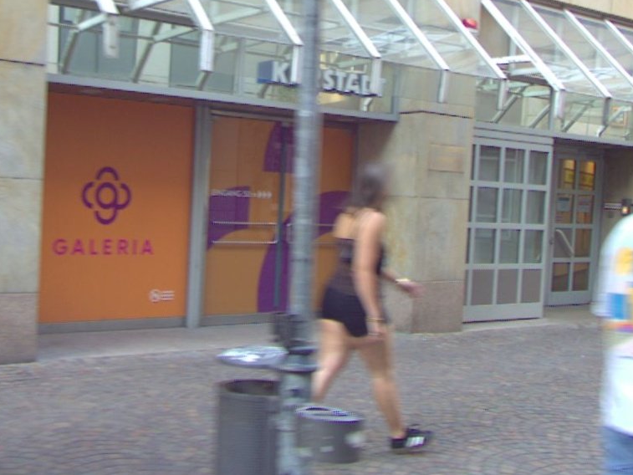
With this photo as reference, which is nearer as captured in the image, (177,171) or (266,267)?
(177,171)

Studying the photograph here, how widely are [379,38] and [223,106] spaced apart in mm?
1722

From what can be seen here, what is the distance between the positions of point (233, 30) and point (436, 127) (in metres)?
2.65

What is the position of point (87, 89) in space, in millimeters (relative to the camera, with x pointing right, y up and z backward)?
(-2231, 1380, -7758)

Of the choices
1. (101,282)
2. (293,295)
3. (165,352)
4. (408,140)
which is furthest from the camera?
(408,140)

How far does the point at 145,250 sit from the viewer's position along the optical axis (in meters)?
8.35

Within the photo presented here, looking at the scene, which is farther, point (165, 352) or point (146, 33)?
point (146, 33)

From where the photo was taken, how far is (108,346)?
26.5ft

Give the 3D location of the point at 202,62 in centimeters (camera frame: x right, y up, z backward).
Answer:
(-87, 128, -620)

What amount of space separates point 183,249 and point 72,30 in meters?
2.47

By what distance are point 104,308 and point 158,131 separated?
1829 mm

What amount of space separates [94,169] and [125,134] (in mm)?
484

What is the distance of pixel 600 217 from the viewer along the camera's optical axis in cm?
289

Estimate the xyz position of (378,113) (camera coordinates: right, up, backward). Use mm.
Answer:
(649, 1330, -9425)

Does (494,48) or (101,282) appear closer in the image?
(101,282)

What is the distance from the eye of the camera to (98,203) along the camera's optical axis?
7955mm

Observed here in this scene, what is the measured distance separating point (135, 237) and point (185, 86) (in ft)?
5.28

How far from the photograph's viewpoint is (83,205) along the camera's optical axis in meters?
7.85

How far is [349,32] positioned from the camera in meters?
7.38

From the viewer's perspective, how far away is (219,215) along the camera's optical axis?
8928 millimetres

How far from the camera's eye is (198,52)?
618 centimetres

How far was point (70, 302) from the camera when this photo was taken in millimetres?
7830

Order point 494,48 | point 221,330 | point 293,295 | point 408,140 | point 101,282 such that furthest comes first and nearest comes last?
point 494,48, point 408,140, point 221,330, point 101,282, point 293,295
